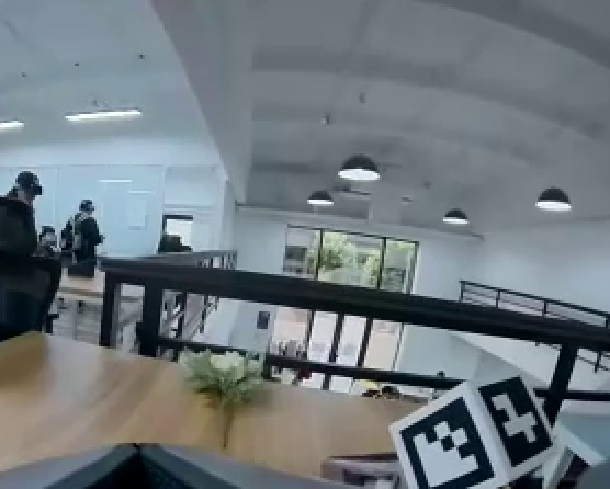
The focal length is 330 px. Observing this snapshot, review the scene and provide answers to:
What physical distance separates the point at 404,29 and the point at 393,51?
0.421m

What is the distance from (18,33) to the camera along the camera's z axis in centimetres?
289.4

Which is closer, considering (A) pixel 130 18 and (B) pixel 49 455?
(B) pixel 49 455

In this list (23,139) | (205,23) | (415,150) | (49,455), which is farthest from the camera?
(415,150)

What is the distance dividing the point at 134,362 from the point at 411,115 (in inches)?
232.68

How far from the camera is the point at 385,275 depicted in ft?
23.193

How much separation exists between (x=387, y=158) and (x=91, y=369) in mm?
6856

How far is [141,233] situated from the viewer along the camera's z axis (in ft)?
17.082

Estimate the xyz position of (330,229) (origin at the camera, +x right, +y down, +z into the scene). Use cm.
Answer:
(49.8, -30.2, 700.4)

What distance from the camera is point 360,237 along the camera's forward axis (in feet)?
23.218

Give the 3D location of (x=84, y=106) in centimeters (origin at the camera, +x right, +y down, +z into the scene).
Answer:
(-361.2, -265.8, 484.0)

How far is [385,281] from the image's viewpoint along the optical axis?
7.058 m

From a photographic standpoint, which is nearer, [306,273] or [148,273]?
[148,273]

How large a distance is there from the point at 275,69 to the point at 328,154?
2428 mm

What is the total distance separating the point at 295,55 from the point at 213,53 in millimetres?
2666

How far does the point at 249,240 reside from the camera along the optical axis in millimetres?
6738

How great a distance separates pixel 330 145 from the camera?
6.778 metres

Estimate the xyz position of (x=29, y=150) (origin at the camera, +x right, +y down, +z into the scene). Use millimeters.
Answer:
(-4863, -2031, 4676)

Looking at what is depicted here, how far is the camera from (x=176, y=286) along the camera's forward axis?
945mm

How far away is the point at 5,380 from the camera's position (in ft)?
1.531

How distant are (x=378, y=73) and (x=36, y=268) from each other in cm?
494.7

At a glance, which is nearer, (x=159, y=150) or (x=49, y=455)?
(x=49, y=455)

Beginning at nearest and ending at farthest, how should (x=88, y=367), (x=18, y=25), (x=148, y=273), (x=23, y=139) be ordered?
(x=88, y=367)
(x=148, y=273)
(x=18, y=25)
(x=23, y=139)
